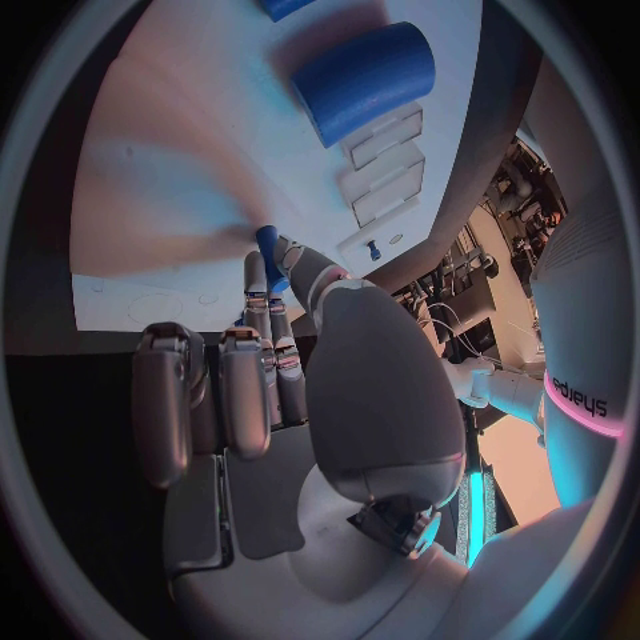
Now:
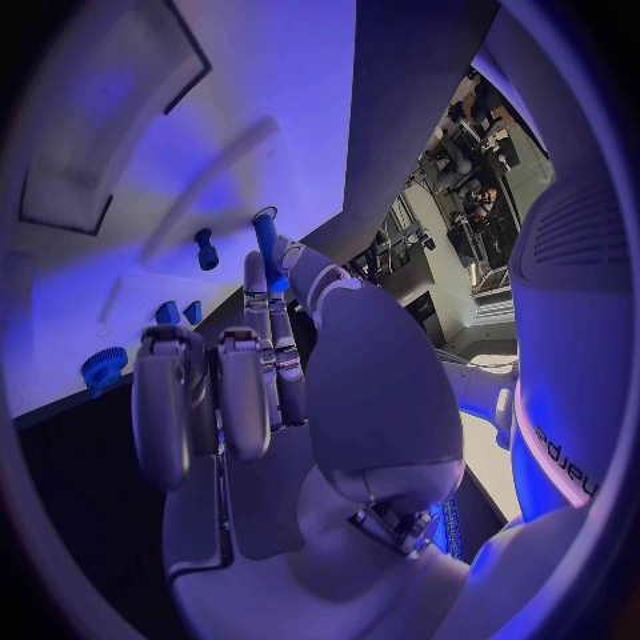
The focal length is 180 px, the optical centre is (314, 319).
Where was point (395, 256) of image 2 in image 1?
[457, 280]
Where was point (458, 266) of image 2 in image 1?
[520, 294]
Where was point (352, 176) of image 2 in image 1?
[436, 218]
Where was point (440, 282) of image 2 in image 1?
[502, 309]
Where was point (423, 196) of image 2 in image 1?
[486, 220]
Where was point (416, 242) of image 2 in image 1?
[479, 266]
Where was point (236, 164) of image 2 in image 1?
[397, 215]
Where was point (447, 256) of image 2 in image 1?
[509, 283]
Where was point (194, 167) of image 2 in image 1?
[382, 212]
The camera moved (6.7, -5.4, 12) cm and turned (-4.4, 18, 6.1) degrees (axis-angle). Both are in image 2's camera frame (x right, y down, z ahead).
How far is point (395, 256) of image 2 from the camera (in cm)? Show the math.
Same point in image 1: (457, 280)
Lens distortion: too large to triangulate
Estimated depth ≈ 137.7 cm
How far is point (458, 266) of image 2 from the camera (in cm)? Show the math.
Same point in image 1: (520, 294)
Lens distortion: too large to triangulate
Estimated depth ≈ 255.0 cm
